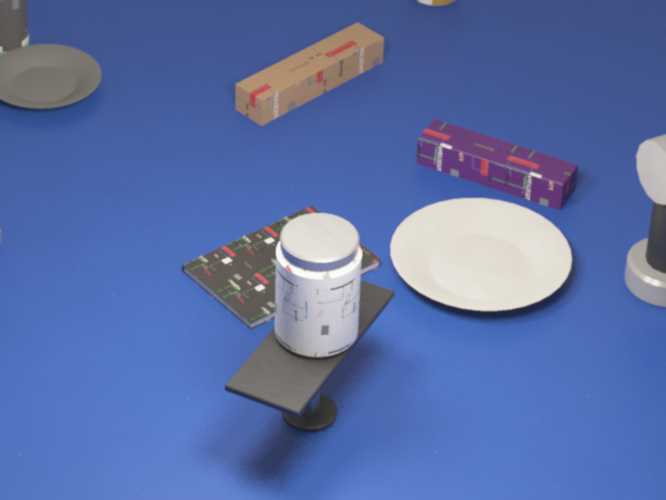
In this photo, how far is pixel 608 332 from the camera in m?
2.49

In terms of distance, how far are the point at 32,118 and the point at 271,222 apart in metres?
0.36

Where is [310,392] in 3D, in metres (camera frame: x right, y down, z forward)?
(-0.023, 0.140, 2.236)

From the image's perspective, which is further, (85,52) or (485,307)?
(85,52)

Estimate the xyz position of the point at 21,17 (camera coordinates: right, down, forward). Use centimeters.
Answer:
(-39.2, -29.3, 284.5)

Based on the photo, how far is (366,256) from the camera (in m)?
2.56

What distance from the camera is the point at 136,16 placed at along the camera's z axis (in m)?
2.96

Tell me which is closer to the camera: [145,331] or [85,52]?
[145,331]

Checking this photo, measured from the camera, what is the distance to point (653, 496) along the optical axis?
7.508 ft

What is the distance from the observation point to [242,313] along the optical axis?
2478 mm

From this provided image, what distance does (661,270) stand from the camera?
8.257 feet

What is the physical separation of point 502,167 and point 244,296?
370 mm

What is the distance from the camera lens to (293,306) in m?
2.24

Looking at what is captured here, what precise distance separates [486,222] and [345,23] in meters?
0.46

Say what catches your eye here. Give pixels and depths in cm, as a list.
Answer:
- plate [47, 76]: 284.0 cm

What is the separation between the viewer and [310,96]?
9.251ft

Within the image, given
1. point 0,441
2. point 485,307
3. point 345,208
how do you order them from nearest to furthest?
point 0,441
point 485,307
point 345,208

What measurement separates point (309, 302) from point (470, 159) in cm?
51.6
